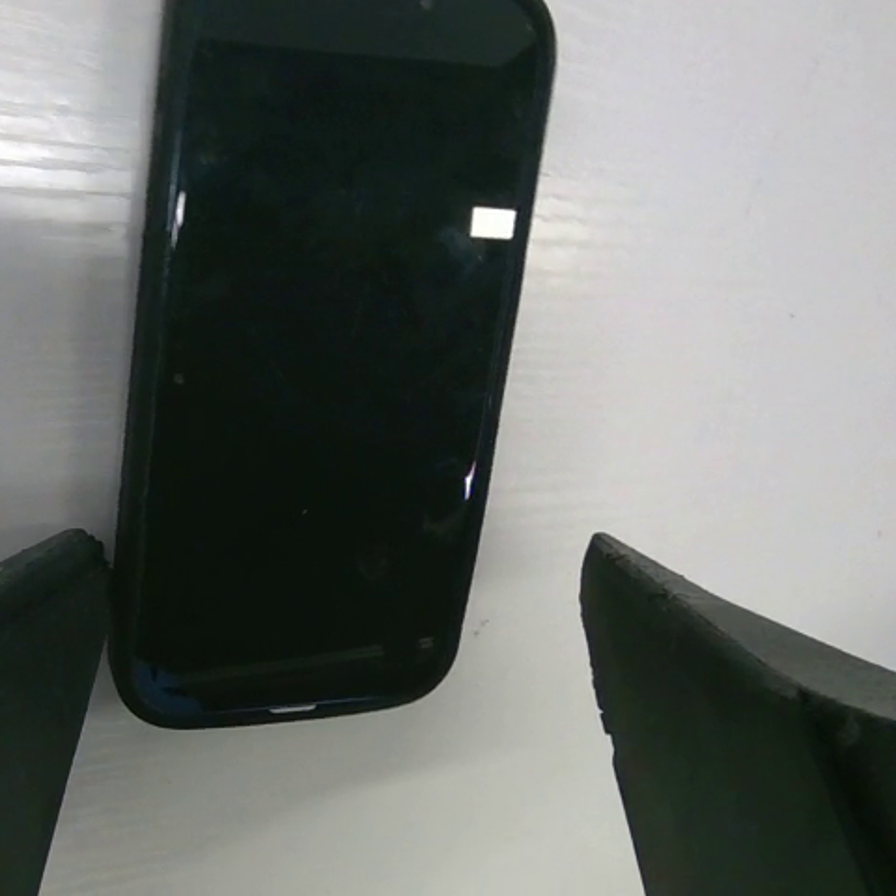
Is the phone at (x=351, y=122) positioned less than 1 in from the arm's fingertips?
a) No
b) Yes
a)
